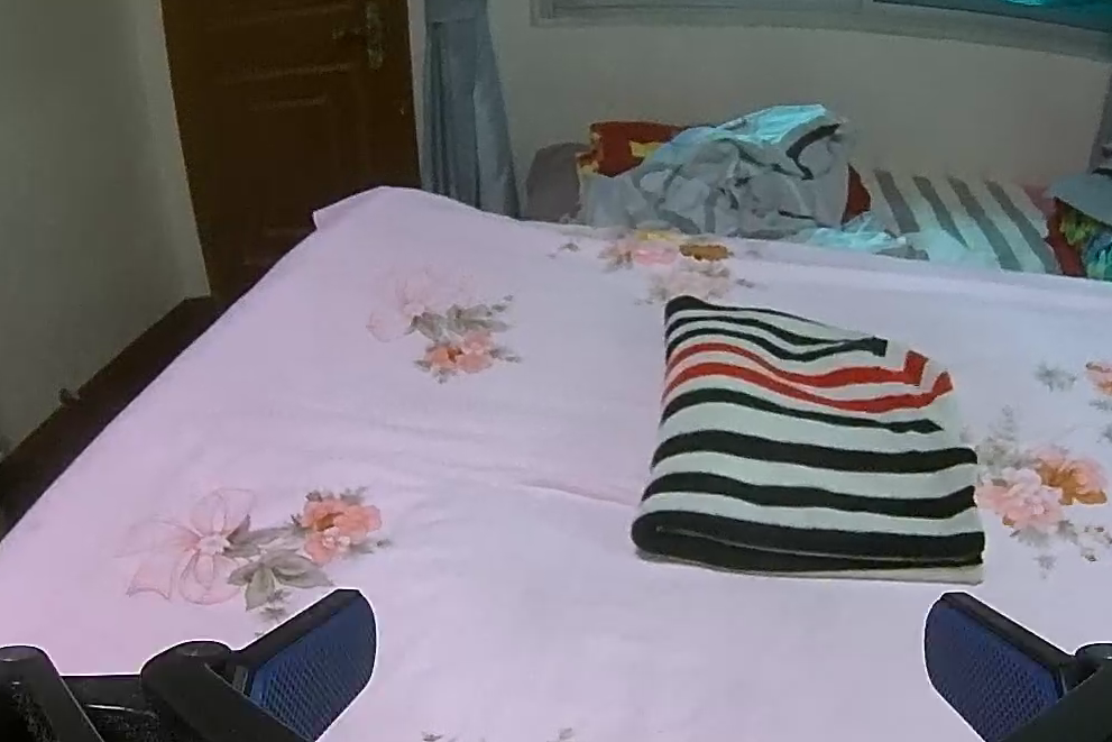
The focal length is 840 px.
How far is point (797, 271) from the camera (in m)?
0.843
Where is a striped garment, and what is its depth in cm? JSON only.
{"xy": [806, 458], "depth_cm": 55.3}
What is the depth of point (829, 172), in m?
1.713
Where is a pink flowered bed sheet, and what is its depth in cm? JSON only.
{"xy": [475, 519], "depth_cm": 51.6}
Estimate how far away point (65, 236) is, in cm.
184.6
